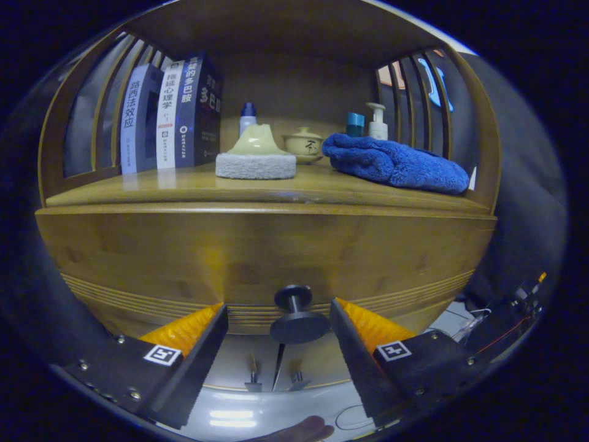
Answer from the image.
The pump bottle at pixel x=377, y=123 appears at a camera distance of 37.6cm.
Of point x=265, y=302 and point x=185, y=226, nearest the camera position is point x=185, y=226.
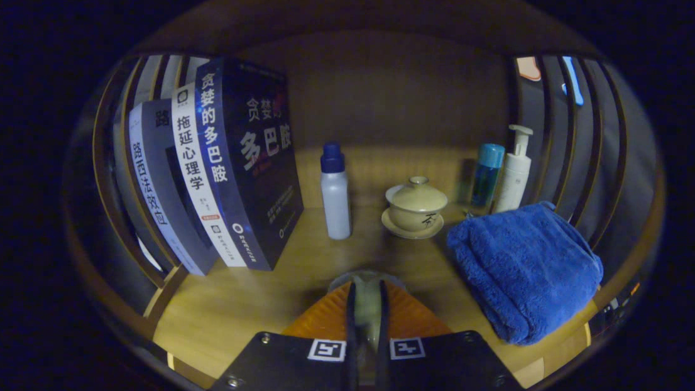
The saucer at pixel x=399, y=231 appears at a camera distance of 25.9cm.
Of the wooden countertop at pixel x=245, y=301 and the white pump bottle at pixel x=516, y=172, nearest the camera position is the wooden countertop.
